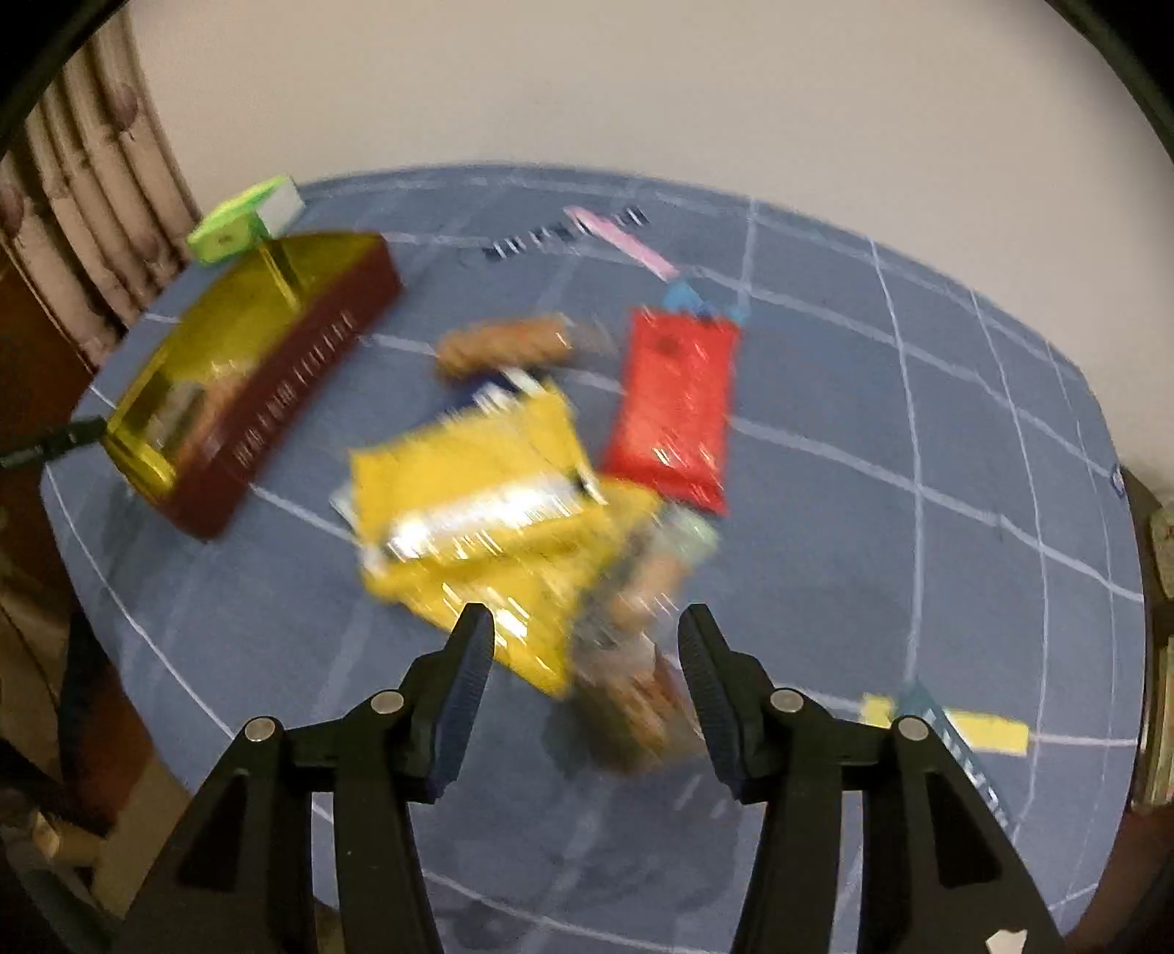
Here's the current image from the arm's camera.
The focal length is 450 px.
Question: Before I pick it up, is the red packet at (666, 445) wider than 4.8 inches?
(A) No (B) Yes
Answer: A

Question: depth from camera for the red packet at (666, 445)
(A) 5 inches (B) 17 inches (C) 8 inches (D) 12 inches
Answer: C

